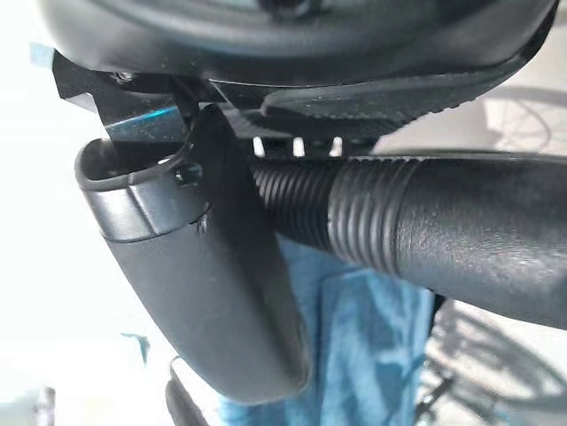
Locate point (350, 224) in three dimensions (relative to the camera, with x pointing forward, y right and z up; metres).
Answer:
(0.081, 0.021, -0.001)

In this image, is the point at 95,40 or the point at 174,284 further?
the point at 174,284

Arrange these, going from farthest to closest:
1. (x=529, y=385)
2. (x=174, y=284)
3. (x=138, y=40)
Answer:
1. (x=529, y=385)
2. (x=174, y=284)
3. (x=138, y=40)

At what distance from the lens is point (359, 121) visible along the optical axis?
7.7cm

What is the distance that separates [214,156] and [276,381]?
70mm

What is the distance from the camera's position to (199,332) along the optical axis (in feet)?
0.23

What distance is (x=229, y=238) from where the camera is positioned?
2.58 inches

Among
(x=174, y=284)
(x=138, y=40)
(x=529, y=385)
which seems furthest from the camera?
(x=529, y=385)

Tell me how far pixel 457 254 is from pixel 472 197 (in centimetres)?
1.4

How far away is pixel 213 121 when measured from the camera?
0.216ft

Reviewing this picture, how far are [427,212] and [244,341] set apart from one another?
6.0 cm

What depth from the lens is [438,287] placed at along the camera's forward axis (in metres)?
0.07

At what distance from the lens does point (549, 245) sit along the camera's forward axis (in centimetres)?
5.3

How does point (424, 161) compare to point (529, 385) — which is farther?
point (529, 385)

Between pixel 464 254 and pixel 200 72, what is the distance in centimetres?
6.9

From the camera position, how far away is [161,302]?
0.207 feet

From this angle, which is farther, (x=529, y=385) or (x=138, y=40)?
(x=529, y=385)

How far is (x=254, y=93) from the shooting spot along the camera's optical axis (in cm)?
6.1

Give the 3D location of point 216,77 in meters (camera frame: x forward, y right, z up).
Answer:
(0.052, -0.013, 0.028)

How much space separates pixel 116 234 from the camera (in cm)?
5.5

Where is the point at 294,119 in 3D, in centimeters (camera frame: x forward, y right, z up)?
(7.6, 0.3, 2.9)

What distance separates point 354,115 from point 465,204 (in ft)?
0.12
